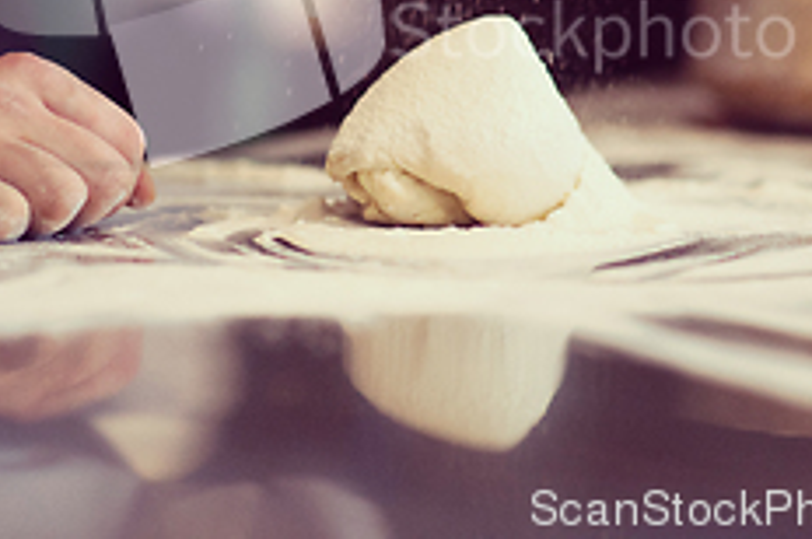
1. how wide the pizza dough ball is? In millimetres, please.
112 mm
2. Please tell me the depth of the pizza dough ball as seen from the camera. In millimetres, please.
1046 mm
